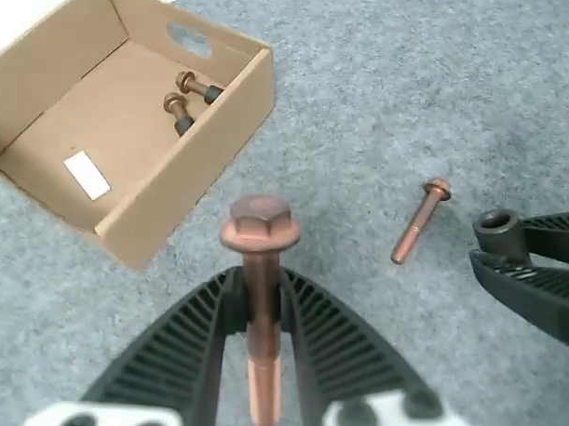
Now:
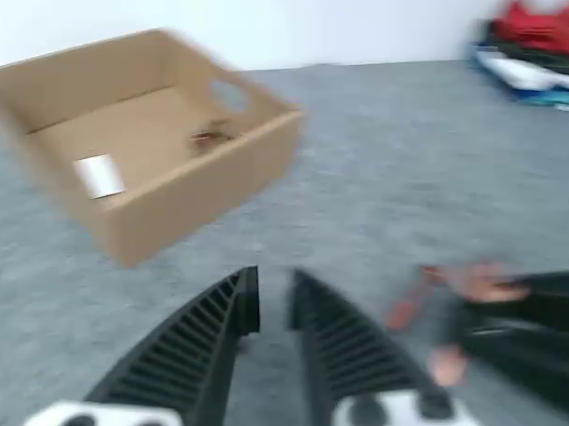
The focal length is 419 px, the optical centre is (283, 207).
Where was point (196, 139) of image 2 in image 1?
[169, 104]
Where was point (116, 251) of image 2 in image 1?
[124, 257]
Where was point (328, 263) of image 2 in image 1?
[330, 206]
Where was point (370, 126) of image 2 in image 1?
[353, 22]
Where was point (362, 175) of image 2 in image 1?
[352, 90]
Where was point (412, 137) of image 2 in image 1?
[402, 21]
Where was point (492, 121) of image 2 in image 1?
out of view
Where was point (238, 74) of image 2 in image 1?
[189, 17]
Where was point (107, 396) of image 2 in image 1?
on the gripper
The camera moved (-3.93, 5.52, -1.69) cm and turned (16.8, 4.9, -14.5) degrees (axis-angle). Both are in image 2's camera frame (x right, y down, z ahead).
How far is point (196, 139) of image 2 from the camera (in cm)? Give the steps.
Match in image 1: (169, 104)
Lens distortion: small
Without the rotation = (169, 104) rotated by (-16.8, -4.9, 14.5) degrees = (149, 197)
Parallax in y = 197 - 139 = 58 px
Pixels from centre = 197 - 207 = -10 px
Depth = (focal length * move down - pixels from centre * move ahead) / parallax = (419 * 5.52 - (-10) * (-1.69)) / 58 = (2312.88 - 16.9) / 58 = 2295.98 / 58 = 39.6 cm
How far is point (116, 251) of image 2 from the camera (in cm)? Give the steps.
Match in image 1: (124, 257)
Lens distortion: small
Without the rotation = (124, 257) rotated by (-16.8, -4.9, 14.5) degrees = (44, 341)
Parallax in y = 341 - 251 = 90 px
Pixels from centre = 341 - 207 = 134 px
Depth = (focal length * move down - pixels from centre * move ahead) / parallax = (419 * 5.52 - 134 * (-1.69)) / 90 = (2312.88 - (-226.46)) / 90 = 2539.34 / 90 = 28.2 cm
